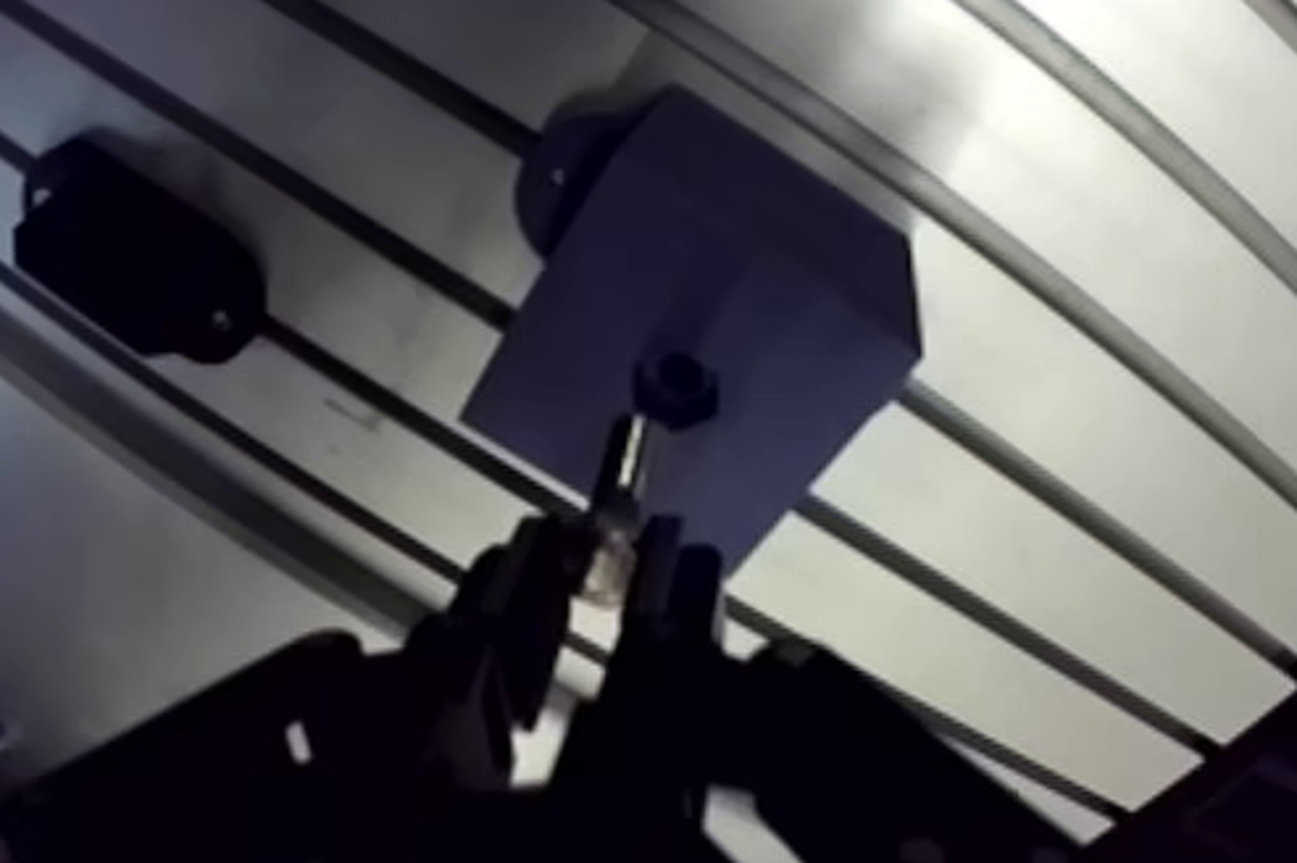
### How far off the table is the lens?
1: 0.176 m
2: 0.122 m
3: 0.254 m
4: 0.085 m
3: 0.254 m

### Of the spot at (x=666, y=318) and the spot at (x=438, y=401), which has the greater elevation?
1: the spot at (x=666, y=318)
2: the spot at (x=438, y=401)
1: the spot at (x=666, y=318)

